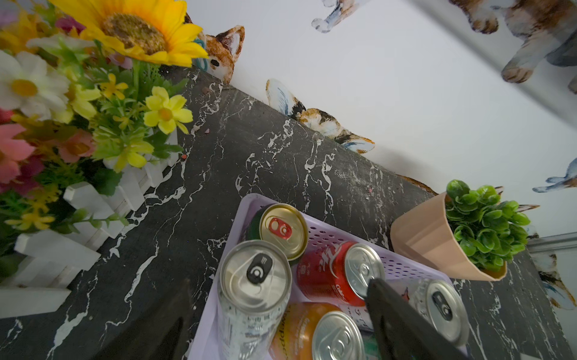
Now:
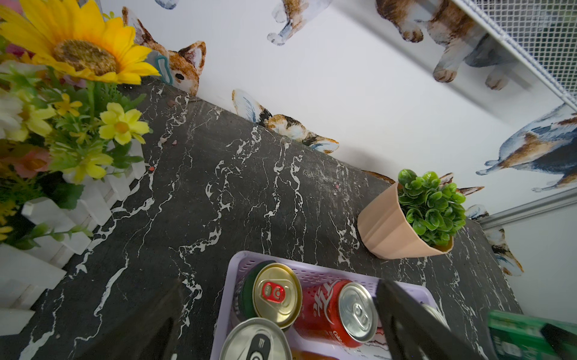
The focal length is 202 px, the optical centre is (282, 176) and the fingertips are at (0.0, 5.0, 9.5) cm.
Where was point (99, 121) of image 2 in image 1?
[143, 105]
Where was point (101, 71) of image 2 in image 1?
[150, 50]
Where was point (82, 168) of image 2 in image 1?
[123, 156]
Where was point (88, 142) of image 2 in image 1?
[130, 127]
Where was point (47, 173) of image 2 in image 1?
[89, 157]
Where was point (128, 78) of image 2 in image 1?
[178, 59]
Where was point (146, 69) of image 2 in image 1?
[195, 51]
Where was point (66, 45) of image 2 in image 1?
[116, 18]
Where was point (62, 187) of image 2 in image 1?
[101, 172]
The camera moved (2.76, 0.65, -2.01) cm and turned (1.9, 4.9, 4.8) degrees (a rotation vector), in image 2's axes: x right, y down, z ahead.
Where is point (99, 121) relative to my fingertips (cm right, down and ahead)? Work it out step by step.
Match in image 1: (143, 105)
Lens distortion: small
Without the rotation = (143, 105) rotated by (-1.9, -4.9, -4.8) degrees = (112, 121)
Parallax in x = 112 − 99 = 13 px
Pixels from centre = 112 − 282 = -170 px
Depth = (focal length × move right − pixels from centre × move ahead) ÷ parallax = (202 × 2.76 − (-170) × (-2.01)) ÷ 13 = (557.52 − 341.7) ÷ 13 = 215.82 ÷ 13 = 16.6 cm
Right of the camera ≈ -15.0 cm
Down from the camera ≈ -4.3 cm
Offset = (right, down, depth) − fingertips = (-15.0, -4.3, 16.6) − (0.0, 5.0, 9.5) = (-15.0, -9.3, 7.1) cm
If I closed now, would that point be between the fingertips? no
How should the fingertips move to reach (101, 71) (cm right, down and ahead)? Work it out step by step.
Match in image 1: (150, 50)
Lens distortion: small, but non-square pixels can throw off triangulation
Depth by eye ≈ 13.7 cm
Right of the camera ≈ -12.3 cm
Down from the camera ≈ -6.7 cm
Offset = (right, down, depth) − fingertips = (-12.3, -6.7, 13.7) − (0.0, 5.0, 9.5) = (-12.3, -11.7, 4.2) cm
If I closed now, would that point be between the fingertips? no
